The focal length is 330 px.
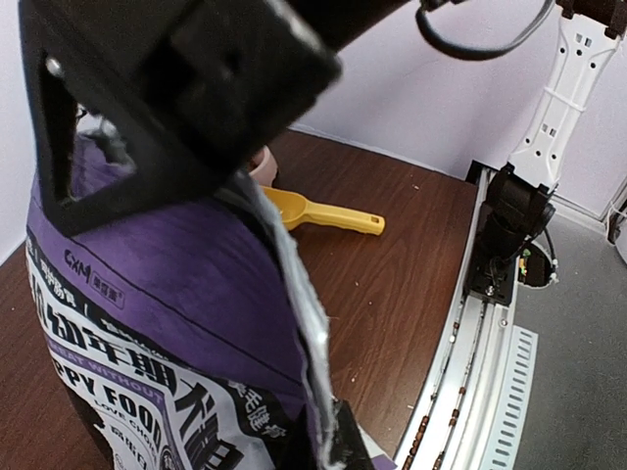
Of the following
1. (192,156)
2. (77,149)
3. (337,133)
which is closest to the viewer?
(192,156)

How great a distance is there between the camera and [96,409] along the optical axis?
0.424 ft

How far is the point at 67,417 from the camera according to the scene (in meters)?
0.27

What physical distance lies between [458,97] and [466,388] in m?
0.47

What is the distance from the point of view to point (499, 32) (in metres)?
0.41

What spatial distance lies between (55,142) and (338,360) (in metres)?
0.33

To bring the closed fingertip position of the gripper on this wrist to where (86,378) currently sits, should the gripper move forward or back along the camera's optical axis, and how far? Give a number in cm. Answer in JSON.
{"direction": "forward", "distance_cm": 2.8}

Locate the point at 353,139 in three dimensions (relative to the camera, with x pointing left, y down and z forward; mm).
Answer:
(-65, -226, 678)

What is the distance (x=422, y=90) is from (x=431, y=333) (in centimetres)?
42.5

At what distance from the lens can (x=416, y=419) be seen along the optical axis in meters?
0.30

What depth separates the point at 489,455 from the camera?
26.5 cm

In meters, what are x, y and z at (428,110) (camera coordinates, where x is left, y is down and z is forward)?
(-0.198, -0.252, 0.559)

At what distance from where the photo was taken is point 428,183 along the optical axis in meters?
0.56

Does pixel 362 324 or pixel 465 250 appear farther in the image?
pixel 465 250

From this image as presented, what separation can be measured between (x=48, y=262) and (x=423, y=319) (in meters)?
0.37

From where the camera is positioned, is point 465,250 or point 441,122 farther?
point 441,122

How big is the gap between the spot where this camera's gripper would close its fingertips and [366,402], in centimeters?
25.2

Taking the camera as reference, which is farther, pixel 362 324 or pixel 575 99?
pixel 362 324

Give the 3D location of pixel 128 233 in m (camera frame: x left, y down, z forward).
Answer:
(0.063, -0.004, 0.095)

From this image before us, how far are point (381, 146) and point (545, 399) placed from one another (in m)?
0.55

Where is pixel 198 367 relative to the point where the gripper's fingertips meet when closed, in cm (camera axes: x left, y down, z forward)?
(4.6, -0.9, 1.4)

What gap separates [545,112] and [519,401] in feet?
1.04

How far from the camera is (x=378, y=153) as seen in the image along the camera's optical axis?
0.61 meters

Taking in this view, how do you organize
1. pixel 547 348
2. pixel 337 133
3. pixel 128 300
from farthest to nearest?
pixel 337 133
pixel 547 348
pixel 128 300

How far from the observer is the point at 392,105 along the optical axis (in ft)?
1.93

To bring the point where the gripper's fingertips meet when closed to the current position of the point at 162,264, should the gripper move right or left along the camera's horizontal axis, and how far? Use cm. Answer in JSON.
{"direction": "left", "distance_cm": 5.2}

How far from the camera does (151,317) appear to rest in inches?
4.11
